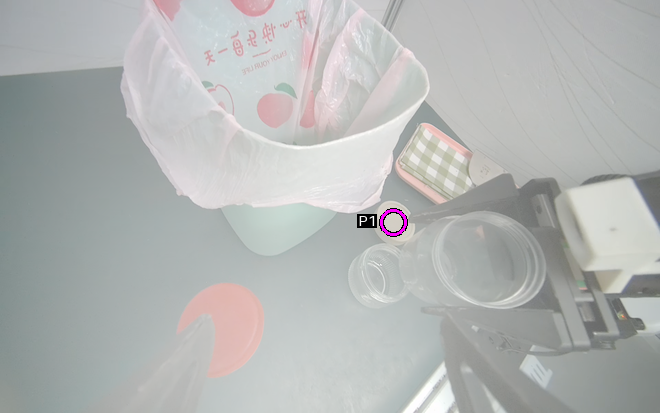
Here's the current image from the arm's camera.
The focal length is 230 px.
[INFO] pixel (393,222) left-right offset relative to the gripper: 12.4 cm to the right
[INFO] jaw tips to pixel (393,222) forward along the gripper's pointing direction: 30.3 cm
